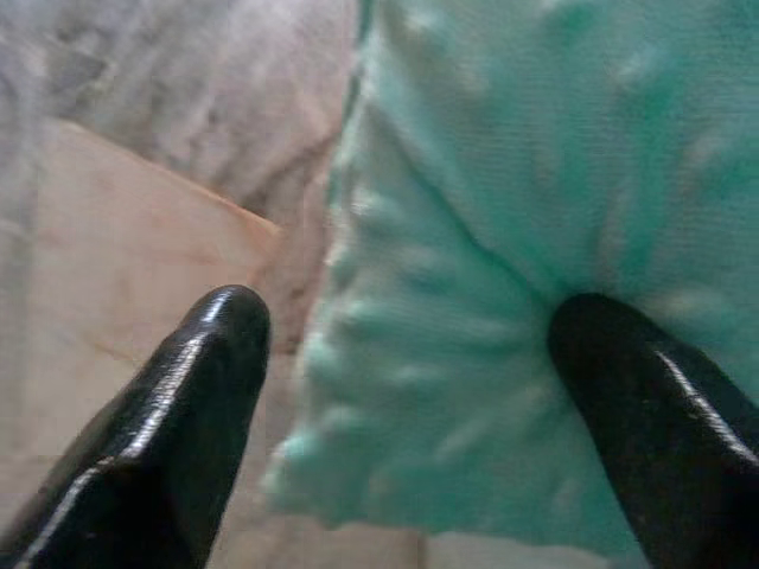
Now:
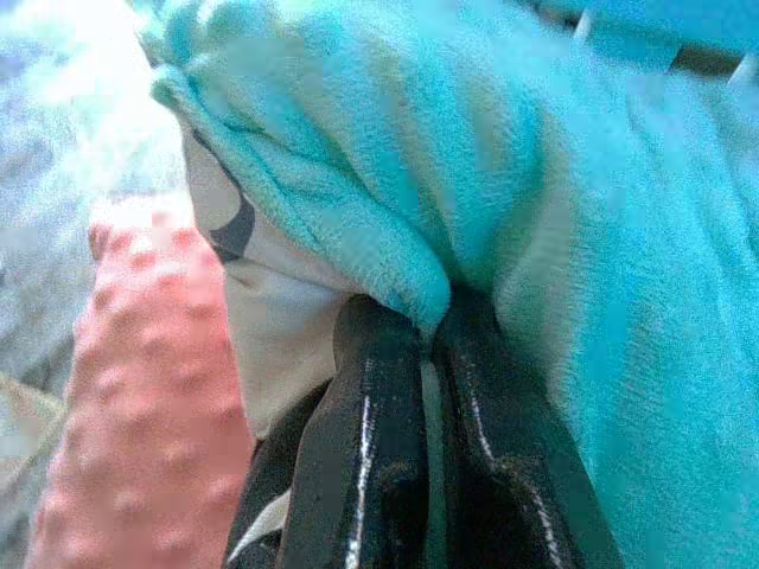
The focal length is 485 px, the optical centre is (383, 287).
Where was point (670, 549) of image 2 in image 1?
out of view
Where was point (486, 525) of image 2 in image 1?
on the gripper
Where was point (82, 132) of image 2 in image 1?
out of view
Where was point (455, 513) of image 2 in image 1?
on the gripper
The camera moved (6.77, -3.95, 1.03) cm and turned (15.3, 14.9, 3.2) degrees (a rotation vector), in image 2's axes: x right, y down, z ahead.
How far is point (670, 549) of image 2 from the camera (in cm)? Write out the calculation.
In image 1: out of view, so can't triangulate
Estimated depth ≈ 7.7 cm
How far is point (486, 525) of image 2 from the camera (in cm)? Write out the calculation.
In image 1: it moves with the camera, so can't triangulate
Estimated depth ≈ 5.8 cm
